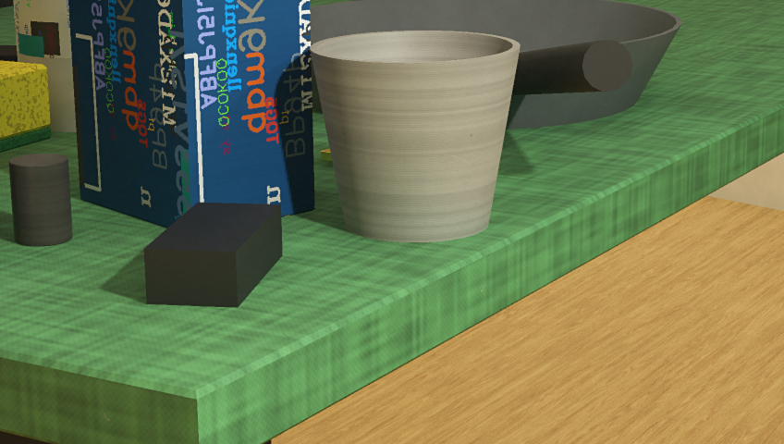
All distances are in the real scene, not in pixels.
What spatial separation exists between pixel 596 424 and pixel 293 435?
0.532m

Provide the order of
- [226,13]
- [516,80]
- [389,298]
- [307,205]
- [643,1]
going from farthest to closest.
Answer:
1. [643,1]
2. [516,80]
3. [307,205]
4. [226,13]
5. [389,298]

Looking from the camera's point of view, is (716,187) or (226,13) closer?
(226,13)

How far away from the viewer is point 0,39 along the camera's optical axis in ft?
4.175

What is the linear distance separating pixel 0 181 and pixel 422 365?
2.585m

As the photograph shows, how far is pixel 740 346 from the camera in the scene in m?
3.472

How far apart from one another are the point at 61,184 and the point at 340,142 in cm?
11.5

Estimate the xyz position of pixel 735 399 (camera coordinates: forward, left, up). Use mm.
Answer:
(3185, -625, -322)

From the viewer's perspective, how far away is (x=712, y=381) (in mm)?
3277

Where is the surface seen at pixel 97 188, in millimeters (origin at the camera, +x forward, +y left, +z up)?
(778, 131, 15)

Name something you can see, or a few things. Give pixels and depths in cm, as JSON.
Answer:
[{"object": "cylinder", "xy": [41, 199], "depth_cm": 71.0}, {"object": "cup", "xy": [415, 129], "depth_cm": 69.3}]

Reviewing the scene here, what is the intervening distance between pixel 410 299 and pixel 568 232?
13.4 centimetres

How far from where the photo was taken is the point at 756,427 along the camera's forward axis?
9.995 ft

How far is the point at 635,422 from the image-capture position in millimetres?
3080

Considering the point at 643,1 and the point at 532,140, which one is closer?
the point at 532,140

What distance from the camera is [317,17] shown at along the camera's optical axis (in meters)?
1.078

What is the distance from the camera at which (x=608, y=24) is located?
1079 mm

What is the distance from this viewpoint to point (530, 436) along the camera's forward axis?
3.024 metres
